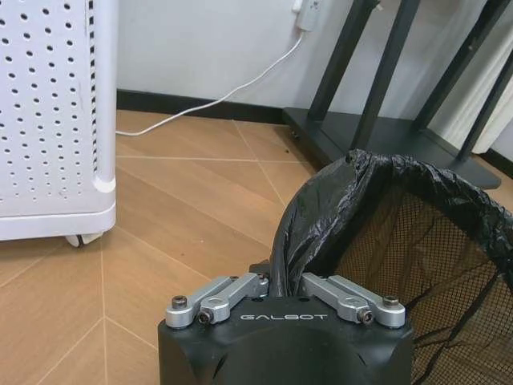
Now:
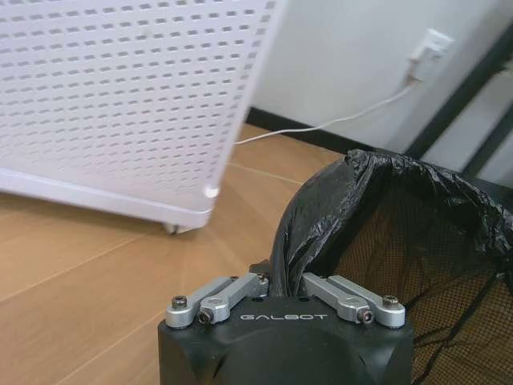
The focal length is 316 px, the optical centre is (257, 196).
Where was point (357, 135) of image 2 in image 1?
[263, 100]
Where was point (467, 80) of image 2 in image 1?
[349, 21]
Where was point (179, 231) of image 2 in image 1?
[85, 241]
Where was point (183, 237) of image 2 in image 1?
[94, 246]
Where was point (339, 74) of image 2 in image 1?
[228, 39]
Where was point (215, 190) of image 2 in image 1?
[112, 183]
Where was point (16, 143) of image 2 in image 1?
out of view
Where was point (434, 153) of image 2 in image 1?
[340, 101]
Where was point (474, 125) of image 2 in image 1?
[367, 66]
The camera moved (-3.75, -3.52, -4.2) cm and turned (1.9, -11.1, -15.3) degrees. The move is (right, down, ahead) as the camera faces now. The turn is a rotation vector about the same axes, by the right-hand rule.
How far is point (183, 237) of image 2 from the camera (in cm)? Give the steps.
Match in image 1: (94, 246)
Lens distortion: small
With the camera's turn undone = (94, 246) rotated by (-1.9, 11.1, 15.3) degrees = (156, 219)
Parallax in x = 156 − 183 = -27 px
Pixels from centre = 156 − 257 = -101 px
Depth = (focal length × move right − pixels from centre × move ahead) ÷ parallax = (316 × (-3.75) − (-101) × (-4.2)) ÷ (-27) = (-1185 − 424.2) ÷ (-27) = -1609.2 ÷ (-27) = 59.6 cm
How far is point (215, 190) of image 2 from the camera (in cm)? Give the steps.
Match in image 1: (112, 183)
Lens distortion: small
With the camera's turn undone = (112, 183) rotated by (-1.9, 11.1, 15.3) degrees = (187, 166)
Parallax in x = 187 − 215 = -28 px
Pixels from centre = 187 − 257 = -70 px
Depth = (focal length × move right − pixels from centre × move ahead) ÷ parallax = (316 × (-3.75) − (-70) × (-4.2)) ÷ (-28) = (-1185 − 294) ÷ (-28) = -1479 ÷ (-28) = 52.8 cm
